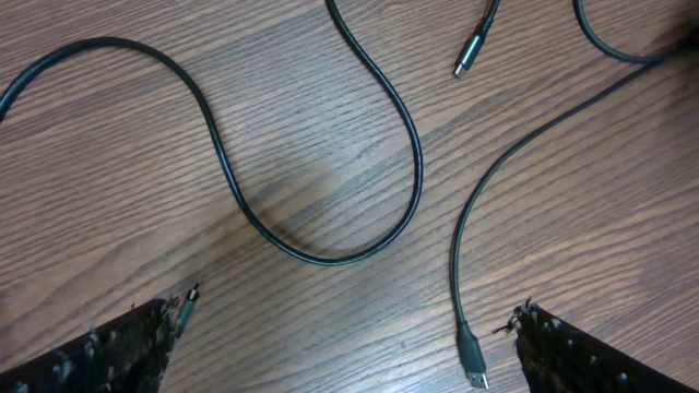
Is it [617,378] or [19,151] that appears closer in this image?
[617,378]

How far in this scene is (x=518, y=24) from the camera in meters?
0.25

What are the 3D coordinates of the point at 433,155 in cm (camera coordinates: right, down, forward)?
(5.8, -2.9, 25.0)

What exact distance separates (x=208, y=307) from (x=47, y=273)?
10.1cm

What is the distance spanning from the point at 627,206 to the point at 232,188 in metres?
0.29

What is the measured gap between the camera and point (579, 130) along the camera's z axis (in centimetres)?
26.3

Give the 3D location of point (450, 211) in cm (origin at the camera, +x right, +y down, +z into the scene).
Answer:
(7.1, 1.0, 25.3)

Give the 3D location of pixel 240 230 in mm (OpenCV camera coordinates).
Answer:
(-73, 22, 236)

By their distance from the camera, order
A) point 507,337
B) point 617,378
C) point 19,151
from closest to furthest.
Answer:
point 617,378, point 19,151, point 507,337

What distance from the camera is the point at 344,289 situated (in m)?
0.25

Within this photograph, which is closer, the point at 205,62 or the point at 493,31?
the point at 205,62

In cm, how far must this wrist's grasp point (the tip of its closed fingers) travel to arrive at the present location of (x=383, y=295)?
16.1

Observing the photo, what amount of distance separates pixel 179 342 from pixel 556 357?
0.758ft

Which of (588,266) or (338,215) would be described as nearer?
(338,215)

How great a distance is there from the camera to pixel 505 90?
0.25 meters

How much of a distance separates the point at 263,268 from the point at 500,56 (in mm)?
224

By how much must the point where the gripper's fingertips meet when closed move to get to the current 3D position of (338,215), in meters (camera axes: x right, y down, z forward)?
(-0.008, -0.021, 0.149)

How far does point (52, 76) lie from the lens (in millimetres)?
219

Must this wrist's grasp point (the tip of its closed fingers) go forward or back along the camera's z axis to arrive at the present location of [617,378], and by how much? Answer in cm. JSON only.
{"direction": "back", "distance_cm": 3.3}

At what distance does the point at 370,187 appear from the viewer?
24.6cm

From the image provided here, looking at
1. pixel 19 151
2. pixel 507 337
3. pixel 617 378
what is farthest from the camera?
pixel 507 337

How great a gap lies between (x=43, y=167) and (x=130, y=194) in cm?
5.4

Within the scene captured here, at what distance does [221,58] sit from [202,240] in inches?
4.73

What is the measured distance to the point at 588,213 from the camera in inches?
10.49

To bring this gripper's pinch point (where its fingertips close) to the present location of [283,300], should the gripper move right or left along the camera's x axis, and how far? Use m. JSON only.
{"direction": "left", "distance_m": 0.045}

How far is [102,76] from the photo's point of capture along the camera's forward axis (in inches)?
8.75

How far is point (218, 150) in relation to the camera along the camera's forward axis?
0.23 metres
